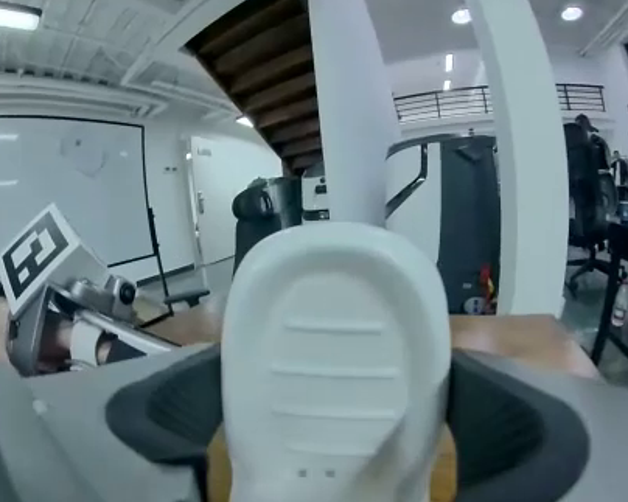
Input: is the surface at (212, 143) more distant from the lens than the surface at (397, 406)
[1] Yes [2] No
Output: [1] Yes
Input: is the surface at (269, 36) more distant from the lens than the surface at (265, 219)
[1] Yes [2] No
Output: [1] Yes
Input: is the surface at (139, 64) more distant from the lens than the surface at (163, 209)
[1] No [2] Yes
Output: [1] No
